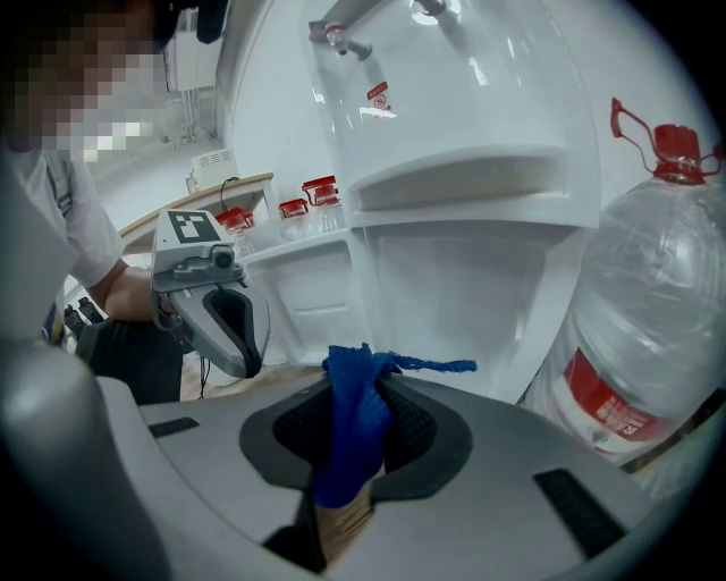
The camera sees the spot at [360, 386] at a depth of 89 mm.
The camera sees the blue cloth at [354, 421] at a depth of 79 mm.
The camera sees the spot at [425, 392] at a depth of 73 mm.
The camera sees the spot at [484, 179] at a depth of 103 mm.
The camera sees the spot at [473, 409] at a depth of 55 mm.
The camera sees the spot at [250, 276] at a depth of 337 mm.
